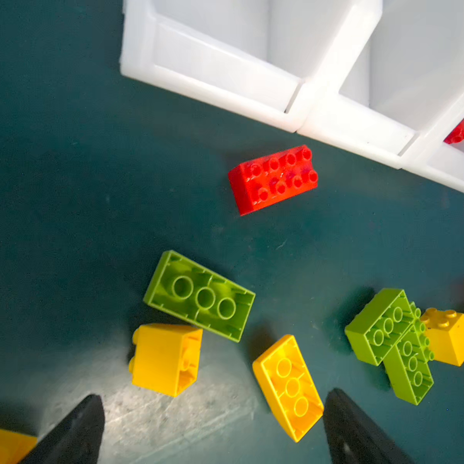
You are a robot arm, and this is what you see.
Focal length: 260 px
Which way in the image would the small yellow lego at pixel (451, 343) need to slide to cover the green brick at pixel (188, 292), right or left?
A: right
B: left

B: left

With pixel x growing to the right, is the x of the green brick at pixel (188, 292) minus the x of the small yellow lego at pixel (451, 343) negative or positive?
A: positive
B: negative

B: negative

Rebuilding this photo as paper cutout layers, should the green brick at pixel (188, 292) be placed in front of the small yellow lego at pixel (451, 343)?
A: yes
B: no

A: yes

